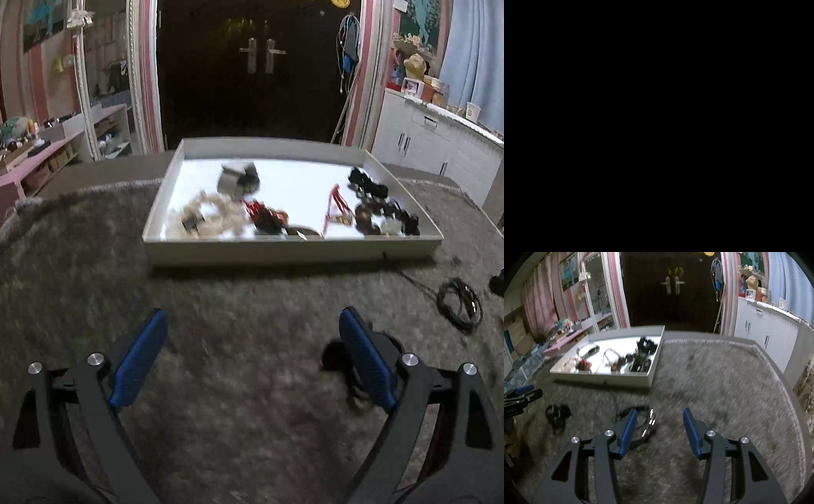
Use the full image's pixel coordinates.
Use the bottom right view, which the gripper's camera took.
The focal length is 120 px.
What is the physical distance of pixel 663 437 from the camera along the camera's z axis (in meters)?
0.15

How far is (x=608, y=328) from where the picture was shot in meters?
1.97

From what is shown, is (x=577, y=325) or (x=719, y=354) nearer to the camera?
(x=719, y=354)

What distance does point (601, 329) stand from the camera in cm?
180.9

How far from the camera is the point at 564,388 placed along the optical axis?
0.791 ft

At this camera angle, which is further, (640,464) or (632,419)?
(640,464)

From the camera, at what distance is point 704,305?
4.593 feet

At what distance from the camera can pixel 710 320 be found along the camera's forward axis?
1.53 m

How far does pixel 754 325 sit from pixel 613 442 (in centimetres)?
132.3

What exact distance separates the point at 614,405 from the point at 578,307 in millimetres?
1981

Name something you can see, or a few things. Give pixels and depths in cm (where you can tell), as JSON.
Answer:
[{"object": "shallow white tray", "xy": [600, 376], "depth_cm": 21.8}, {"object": "grey cover", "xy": [717, 378], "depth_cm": 22.3}, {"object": "coiled black cord necklace", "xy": [645, 422]}]

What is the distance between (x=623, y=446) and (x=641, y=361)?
197 mm

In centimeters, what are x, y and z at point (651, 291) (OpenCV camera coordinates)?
(-11.9, -126.4, 138.2)

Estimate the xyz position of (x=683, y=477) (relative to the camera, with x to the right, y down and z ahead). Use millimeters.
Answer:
(29, 118, 104)

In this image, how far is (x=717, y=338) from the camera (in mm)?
366

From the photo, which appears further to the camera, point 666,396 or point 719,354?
point 719,354

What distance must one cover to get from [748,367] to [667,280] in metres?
1.67

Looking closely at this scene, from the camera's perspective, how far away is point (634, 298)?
147.6 centimetres
